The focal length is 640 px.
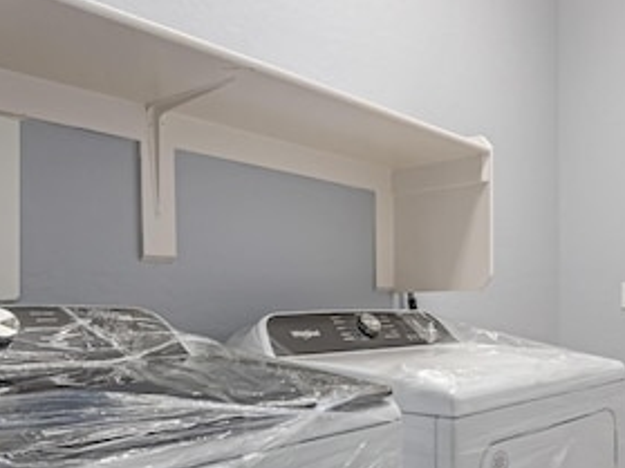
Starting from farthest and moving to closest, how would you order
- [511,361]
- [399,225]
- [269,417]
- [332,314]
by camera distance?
[399,225] → [332,314] → [511,361] → [269,417]

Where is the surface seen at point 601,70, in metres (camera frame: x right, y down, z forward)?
(1.33, -0.74, 2.89)

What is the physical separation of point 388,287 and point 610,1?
6.16 feet

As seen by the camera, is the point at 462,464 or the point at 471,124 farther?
the point at 471,124

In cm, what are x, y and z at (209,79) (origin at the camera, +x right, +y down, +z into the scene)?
(-19, -29, 133)

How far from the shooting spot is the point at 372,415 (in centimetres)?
89

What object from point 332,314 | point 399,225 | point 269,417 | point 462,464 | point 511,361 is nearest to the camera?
point 269,417

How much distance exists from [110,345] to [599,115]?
8.20 ft

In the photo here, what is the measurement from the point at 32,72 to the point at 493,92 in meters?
1.81

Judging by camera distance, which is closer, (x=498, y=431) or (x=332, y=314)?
(x=498, y=431)

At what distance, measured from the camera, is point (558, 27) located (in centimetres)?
305

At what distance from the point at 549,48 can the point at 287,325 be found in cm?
220

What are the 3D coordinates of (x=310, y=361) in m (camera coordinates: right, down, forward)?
(0.00, 0.27, 1.32)

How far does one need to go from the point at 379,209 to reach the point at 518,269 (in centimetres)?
97

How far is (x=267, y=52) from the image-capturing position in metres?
1.76

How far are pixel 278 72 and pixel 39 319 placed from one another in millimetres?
615

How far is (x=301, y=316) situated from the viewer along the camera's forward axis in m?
1.52

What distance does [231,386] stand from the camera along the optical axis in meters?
0.94

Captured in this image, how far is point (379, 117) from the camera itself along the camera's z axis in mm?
1513

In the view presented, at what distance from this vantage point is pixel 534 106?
286cm

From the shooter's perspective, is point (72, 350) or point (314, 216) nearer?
point (72, 350)

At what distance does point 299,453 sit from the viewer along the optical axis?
0.79 meters

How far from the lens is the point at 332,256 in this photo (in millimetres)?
1872
